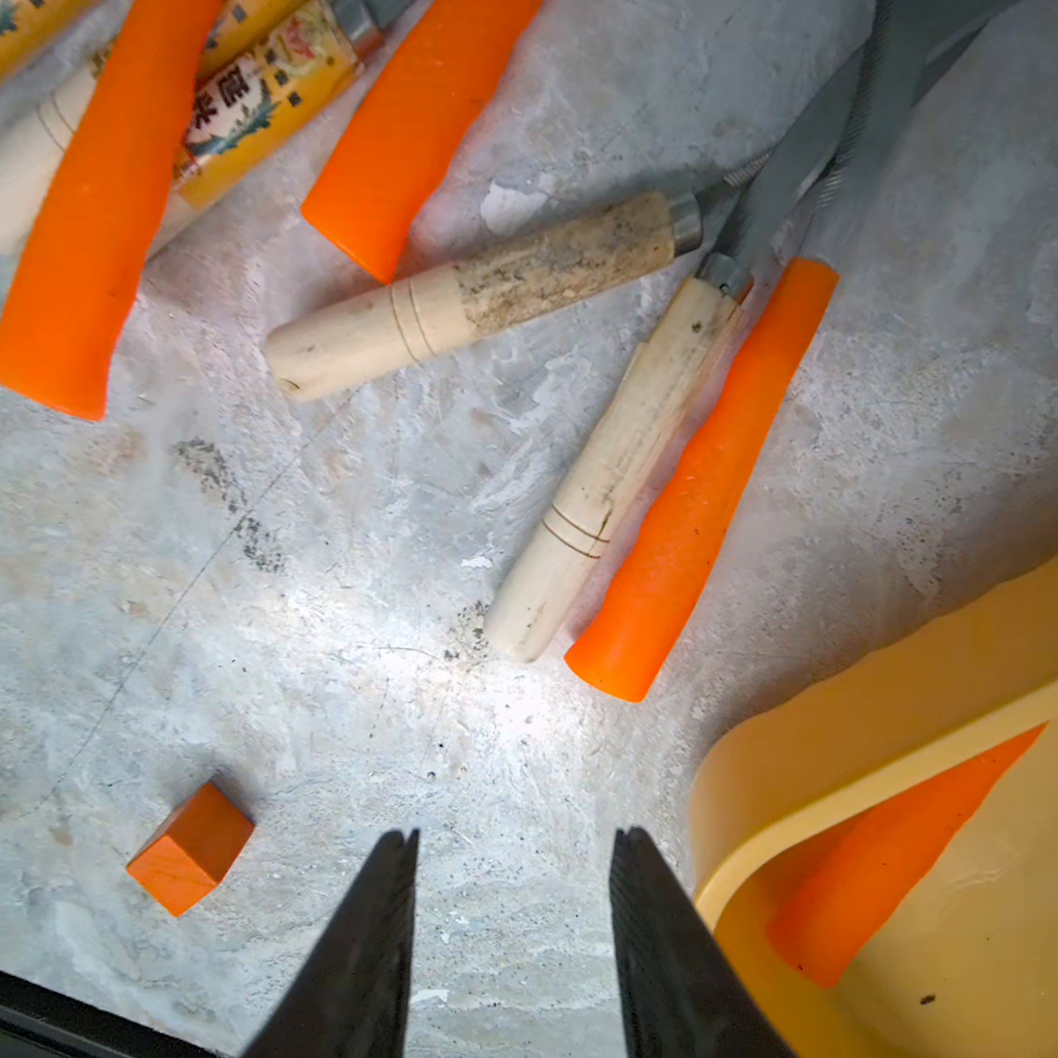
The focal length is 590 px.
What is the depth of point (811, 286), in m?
0.175
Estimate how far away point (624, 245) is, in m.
0.170
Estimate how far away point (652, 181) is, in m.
0.183
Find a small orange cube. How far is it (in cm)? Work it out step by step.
Location: (191, 847)
Edges: (164, 821), (224, 878)
Span in the image = √((224 - 164)² + (878 - 821)²) = 83 px
True span ≈ 3.2 cm
Depth = focal length × true span / span in the image = 590 × 3.2 / 83 = 22.7 cm
